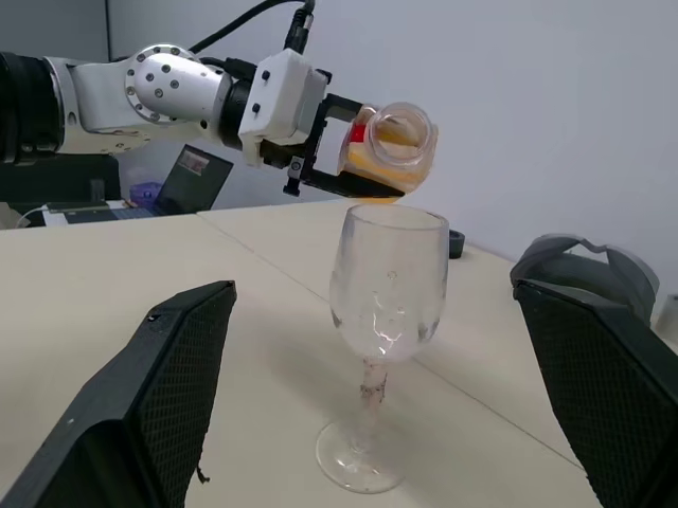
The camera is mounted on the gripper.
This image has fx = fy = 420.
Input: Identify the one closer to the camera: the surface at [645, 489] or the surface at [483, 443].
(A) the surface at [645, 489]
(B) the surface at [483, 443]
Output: A
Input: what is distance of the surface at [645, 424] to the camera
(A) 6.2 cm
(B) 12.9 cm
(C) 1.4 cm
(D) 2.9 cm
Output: A
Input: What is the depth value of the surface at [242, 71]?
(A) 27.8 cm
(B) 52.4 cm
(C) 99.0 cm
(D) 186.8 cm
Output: A
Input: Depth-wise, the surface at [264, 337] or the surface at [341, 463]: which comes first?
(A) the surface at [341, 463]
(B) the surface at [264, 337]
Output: A
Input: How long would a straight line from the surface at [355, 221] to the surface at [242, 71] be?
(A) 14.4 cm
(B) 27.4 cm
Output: A
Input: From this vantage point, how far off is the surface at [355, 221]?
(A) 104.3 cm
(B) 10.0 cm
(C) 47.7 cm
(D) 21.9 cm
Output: D
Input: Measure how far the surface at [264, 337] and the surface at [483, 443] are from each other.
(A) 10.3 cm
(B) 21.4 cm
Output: B
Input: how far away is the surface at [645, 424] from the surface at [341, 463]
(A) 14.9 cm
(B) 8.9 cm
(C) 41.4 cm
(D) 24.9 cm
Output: D
